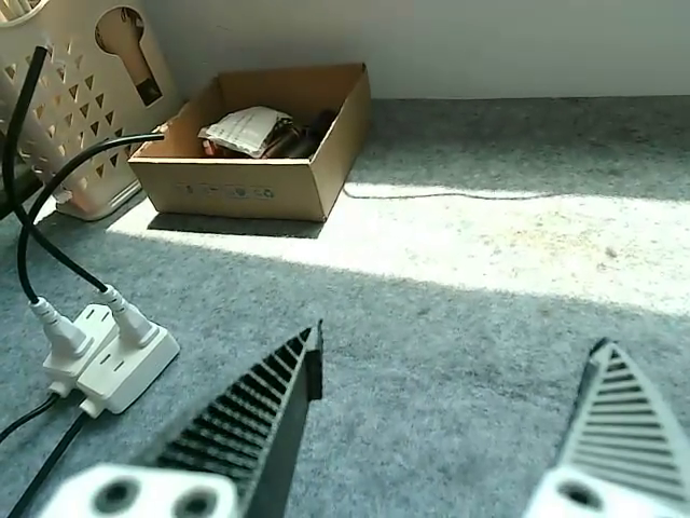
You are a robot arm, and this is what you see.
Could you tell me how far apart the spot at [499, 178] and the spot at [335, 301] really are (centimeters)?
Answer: 15.3
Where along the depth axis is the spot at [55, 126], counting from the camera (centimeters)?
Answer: 34.8
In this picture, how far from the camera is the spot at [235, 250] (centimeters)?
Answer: 34.1
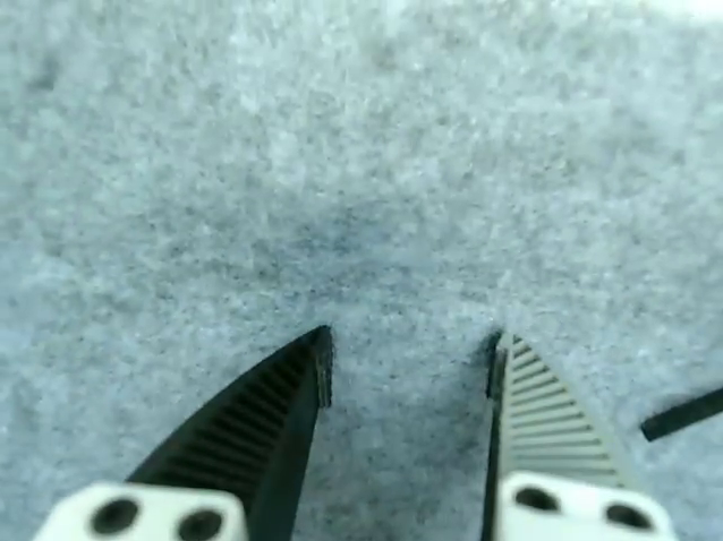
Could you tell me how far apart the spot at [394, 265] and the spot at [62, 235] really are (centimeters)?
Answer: 8.9
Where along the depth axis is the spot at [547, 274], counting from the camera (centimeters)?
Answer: 13.4
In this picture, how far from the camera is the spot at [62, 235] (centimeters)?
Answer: 13.8
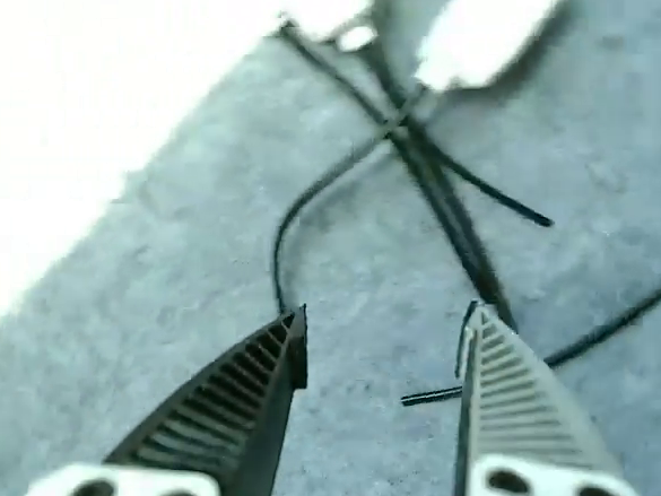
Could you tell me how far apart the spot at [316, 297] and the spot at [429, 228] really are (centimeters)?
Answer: 5.5
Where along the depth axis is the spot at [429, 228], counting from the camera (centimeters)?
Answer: 20.2
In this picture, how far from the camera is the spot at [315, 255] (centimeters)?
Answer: 21.0
